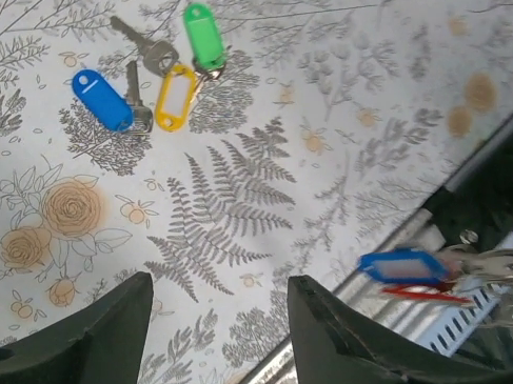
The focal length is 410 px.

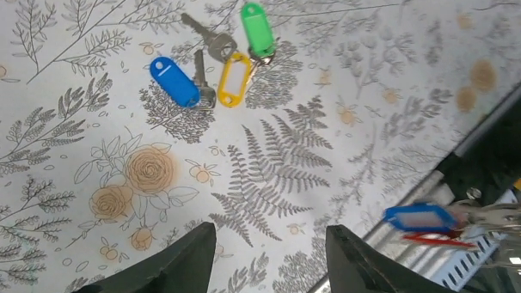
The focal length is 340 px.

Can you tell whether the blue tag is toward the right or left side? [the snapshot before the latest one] Left.
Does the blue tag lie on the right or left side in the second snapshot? Left.
